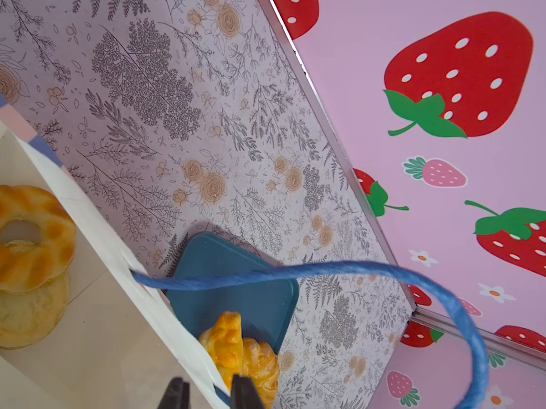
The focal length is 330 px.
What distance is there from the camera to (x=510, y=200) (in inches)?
22.36

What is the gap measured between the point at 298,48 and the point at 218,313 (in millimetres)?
418

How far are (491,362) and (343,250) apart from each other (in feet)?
1.56

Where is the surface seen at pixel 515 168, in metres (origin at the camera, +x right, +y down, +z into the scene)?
(0.330, -0.047, 0.524)

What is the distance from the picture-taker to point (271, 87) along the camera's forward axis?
1.669 ft

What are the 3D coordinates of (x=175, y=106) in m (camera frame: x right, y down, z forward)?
(-0.128, -0.119, 0.403)

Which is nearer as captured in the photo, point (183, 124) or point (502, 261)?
point (183, 124)

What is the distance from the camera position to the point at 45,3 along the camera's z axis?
0.29m

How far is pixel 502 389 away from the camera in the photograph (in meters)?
0.82

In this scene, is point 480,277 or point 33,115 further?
point 480,277

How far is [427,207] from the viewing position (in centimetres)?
67.2

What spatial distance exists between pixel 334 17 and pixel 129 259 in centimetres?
47.2

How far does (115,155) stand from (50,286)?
0.503 ft

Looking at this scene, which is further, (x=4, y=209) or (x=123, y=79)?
(x=123, y=79)

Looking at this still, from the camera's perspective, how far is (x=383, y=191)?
0.70 metres

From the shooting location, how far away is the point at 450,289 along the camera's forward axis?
2.737 feet

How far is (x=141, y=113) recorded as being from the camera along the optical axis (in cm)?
37.3

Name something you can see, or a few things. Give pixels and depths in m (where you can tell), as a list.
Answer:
- blue cord handle (466, 335)
- round bun (16, 314): 0.255 m
- small twisted ring (16, 237)
